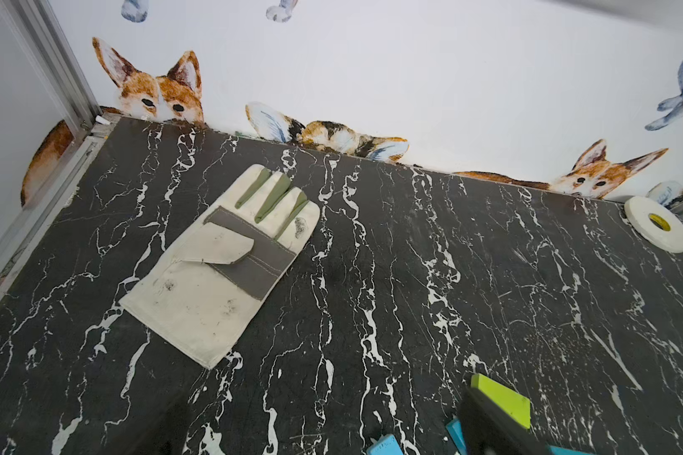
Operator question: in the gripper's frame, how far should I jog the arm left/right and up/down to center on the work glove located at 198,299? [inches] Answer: To line the gripper up with the work glove located at 198,299 in its own frame, it should move 5.6 inches to the left and 4.1 inches down.
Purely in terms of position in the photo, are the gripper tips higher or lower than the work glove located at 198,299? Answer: The gripper tips are lower in the photo.
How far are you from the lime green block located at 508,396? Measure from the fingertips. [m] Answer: I estimate 0.314 metres.
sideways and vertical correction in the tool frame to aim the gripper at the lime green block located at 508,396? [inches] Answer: The alignment correction needed for the lime green block located at 508,396 in the tool frame is 8.0 inches to the right and 7.6 inches down.
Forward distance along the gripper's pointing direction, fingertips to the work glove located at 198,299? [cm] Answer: 19.3 centimetres.
